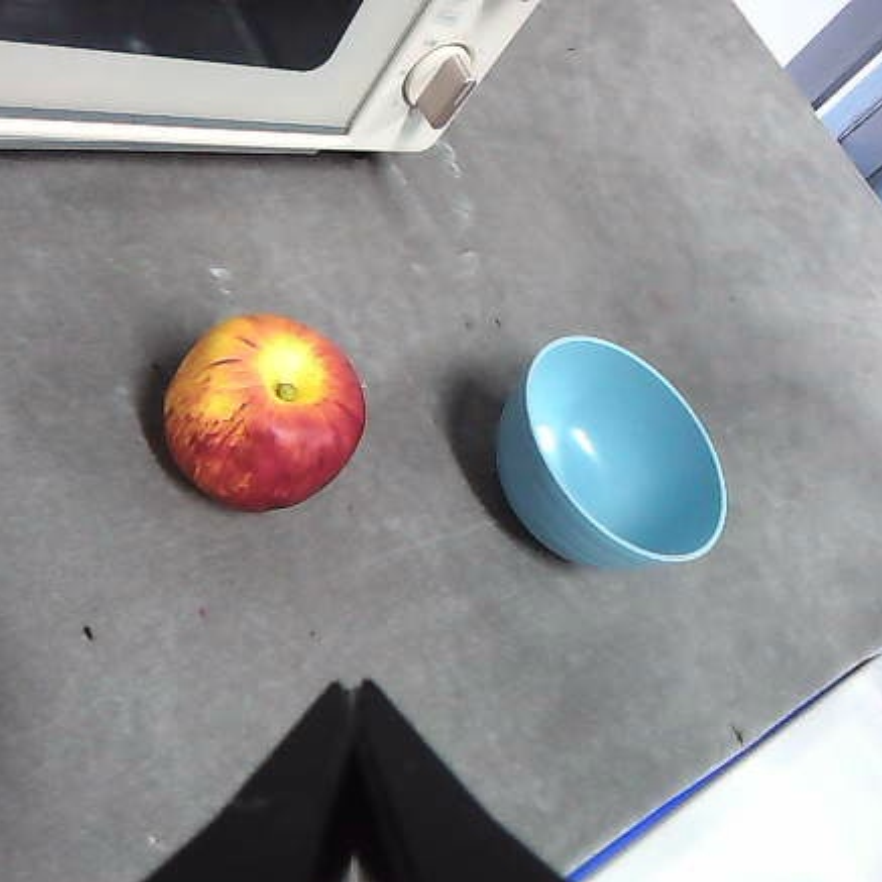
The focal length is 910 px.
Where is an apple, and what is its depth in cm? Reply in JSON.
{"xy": [265, 404], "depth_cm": 32.6}
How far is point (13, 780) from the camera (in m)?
0.286
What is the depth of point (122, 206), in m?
0.424
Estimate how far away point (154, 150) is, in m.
0.433
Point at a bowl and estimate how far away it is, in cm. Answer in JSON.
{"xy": [606, 459], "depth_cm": 48.9}
